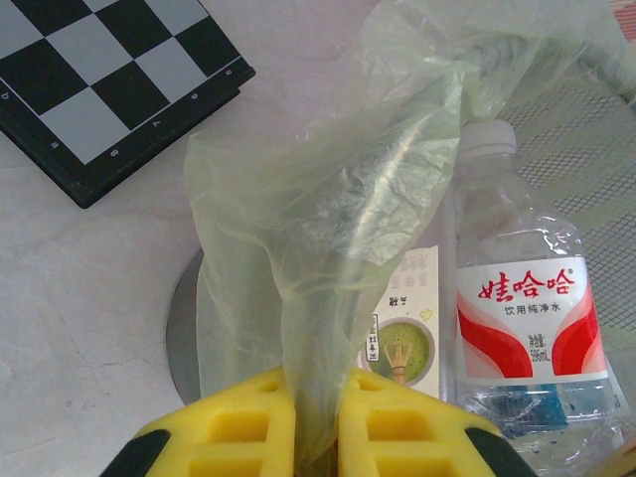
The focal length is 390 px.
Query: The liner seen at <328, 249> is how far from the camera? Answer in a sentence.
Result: From where the picture was taken, the liner seen at <328, 249> is about 7.7 centimetres away.
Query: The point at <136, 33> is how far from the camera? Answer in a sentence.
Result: From where the picture was taken, the point at <136, 33> is about 29.6 centimetres away.
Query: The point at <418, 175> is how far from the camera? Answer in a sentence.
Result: From where the picture was taken, the point at <418, 175> is about 8.6 centimetres away.
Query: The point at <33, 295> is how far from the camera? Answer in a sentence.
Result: From where the picture was taken, the point at <33, 295> is about 28.2 centimetres away.
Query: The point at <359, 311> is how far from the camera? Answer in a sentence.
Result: From where the picture was taken, the point at <359, 311> is about 7.6 centimetres away.
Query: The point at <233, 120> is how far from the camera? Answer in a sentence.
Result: From where the picture was taken, the point at <233, 120> is about 37.3 centimetres away.
